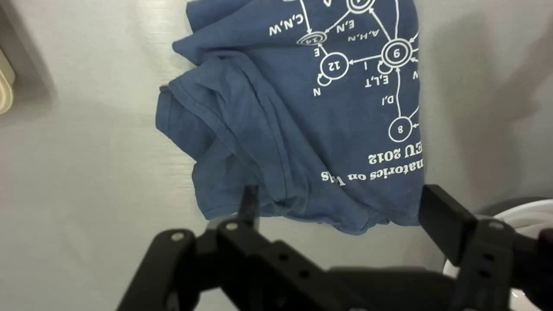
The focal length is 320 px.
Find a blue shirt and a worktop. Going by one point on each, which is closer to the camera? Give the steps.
Blue shirt: at (310, 125), depth ≈ 33.6 cm
Worktop: at (107, 195), depth ≈ 41.4 cm
Depths: 33.6 < 41.4
Closer: blue shirt
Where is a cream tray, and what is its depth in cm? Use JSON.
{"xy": [5, 94], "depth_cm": 30.5}
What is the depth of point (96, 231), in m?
0.441
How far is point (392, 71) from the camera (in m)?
0.311
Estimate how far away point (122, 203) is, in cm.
42.0
